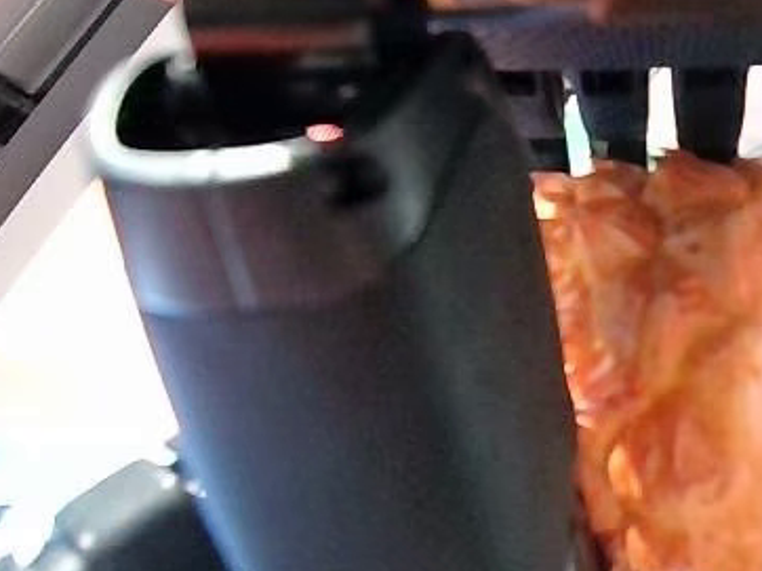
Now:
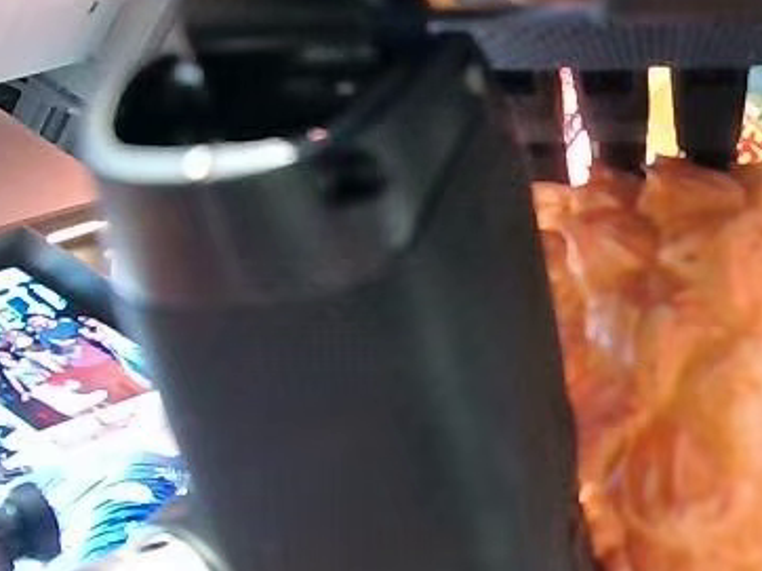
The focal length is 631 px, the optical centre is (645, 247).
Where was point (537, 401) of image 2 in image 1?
on the gripper
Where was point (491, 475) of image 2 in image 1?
on the gripper
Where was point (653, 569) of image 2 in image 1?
moved
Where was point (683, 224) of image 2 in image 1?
moved
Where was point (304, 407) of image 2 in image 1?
on the gripper
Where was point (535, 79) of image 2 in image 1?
on the gripper
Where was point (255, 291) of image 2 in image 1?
on the gripper
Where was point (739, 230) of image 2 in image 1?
moved
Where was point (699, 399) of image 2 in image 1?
moved
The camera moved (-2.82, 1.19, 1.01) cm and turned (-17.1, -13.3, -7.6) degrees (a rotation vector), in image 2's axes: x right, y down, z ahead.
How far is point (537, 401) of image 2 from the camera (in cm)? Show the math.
Match in image 1: it moves with the camera, so can't triangulate
Depth by eye ≈ 6.7 cm
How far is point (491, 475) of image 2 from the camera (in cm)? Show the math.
Match in image 1: it moves with the camera, so can't triangulate
Depth by eye ≈ 6.1 cm
